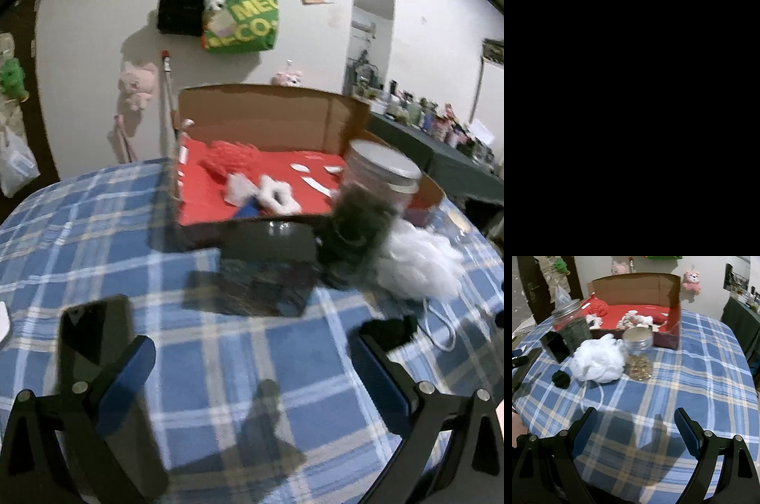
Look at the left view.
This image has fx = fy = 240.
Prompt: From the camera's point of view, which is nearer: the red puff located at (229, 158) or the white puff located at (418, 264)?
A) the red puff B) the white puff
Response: B) the white puff

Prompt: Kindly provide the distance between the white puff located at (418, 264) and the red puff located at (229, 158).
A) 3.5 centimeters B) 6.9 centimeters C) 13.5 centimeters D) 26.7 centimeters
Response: D) 26.7 centimeters

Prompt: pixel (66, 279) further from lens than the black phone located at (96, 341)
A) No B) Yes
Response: B) Yes

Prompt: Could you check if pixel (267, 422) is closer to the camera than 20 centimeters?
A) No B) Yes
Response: B) Yes

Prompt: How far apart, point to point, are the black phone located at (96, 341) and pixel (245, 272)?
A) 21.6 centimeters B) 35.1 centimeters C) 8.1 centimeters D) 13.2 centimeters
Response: D) 13.2 centimeters

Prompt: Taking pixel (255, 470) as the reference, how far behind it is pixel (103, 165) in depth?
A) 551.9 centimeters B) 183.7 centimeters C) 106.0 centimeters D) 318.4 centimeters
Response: C) 106.0 centimeters

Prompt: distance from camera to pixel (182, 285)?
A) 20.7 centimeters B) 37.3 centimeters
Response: A) 20.7 centimeters

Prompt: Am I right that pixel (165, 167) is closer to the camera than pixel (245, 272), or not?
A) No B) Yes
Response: A) No

